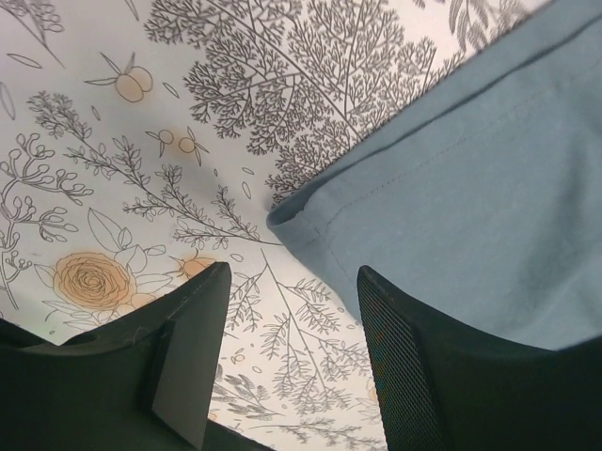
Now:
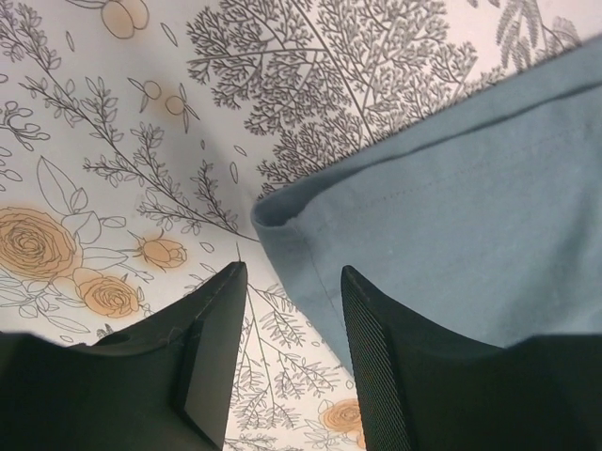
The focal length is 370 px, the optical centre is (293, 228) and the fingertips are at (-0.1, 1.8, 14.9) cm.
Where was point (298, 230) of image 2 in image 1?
[312, 226]
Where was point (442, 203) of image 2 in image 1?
[436, 180]
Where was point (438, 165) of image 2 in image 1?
[425, 148]
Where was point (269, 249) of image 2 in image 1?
[291, 248]
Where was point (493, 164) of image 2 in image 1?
[475, 137]
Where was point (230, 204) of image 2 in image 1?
[249, 217]
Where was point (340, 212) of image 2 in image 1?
[346, 205]
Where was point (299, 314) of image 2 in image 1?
[329, 302]
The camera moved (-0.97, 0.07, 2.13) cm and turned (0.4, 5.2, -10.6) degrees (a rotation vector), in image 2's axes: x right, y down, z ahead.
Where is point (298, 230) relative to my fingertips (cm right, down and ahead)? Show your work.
In image 1: (312, 226)
Lens distortion: small
With the camera's turn undone = (312, 226) rotated by (-0.4, -5.2, 10.6) degrees = (278, 229)
Parallax in x = 278 - 298 = -20 px
Pixels from centre = 278 - 293 = -15 px
Depth = (focal length × move right - pixels from centre × move ahead) / parallax = (370 × (-0.97) - (-15) × 2.13) / (-20) = (-358.9 - (-31.95)) / (-20) = -326.95 / (-20) = 16.3 cm
Right of the camera = (x - centre x) × depth / focal length = (298 - 293) × 16.3 / 370 = 0.2 cm
Down from the camera = (y - centre y) × depth / focal length = (230 - 228) × 16.3 / 370 = 0.1 cm
Offset = (right, down, depth) - fingertips = (0.2, 0.1, 16.3) - (-0.1, 1.8, 14.9) = (0.3, -1.7, 1.4) cm
Would the fingertips close on that exact spot? no
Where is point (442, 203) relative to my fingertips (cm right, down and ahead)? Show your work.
In image 1: (436, 180)
Lens distortion: small
With the camera's turn undone = (436, 180) rotated by (-0.4, -5.2, 10.6) degrees = (405, 207)
Parallax in x = 405 - 442 = -37 px
Pixels from centre = 405 - 293 = 112 px
Depth = (focal length × move right - pixels from centre × move ahead) / parallax = (370 × (-0.97) - 112 × 2.13) / (-37) = (-358.9 - 238.56) / (-37) = -597.46 / (-37) = 16.1 cm
Right of the camera = (x - centre x) × depth / focal length = (442 - 293) × 16.1 / 370 = 6.5 cm
Down from the camera = (y - centre y) × depth / focal length = (203 - 228) × 16.1 / 370 = -1.1 cm
Offset = (right, down, depth) - fingertips = (6.5, -1.1, 16.1) - (-0.1, 1.8, 14.9) = (6.6, -2.9, 1.2) cm
Would the fingertips close on that exact spot? no
